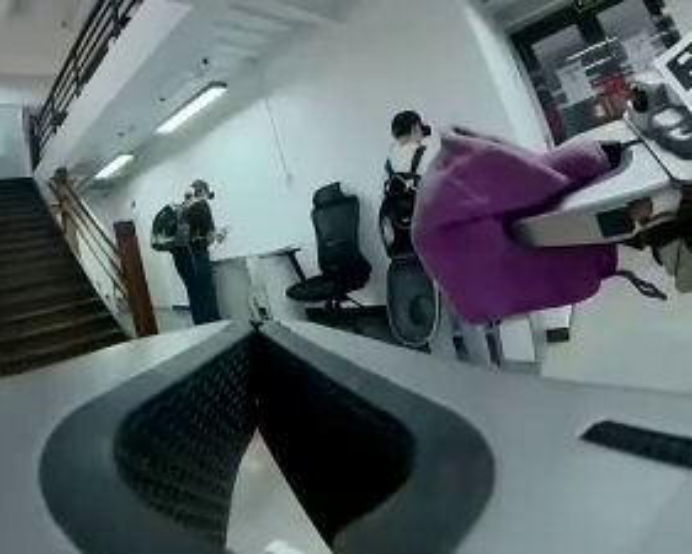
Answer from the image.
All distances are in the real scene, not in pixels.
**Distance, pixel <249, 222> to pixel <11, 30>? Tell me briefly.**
From pixel <249, 222> to pixel <11, 30> it is 6.36 metres.

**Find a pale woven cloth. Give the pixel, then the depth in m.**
I'd need a view that shows the pale woven cloth, and this one doesn't.

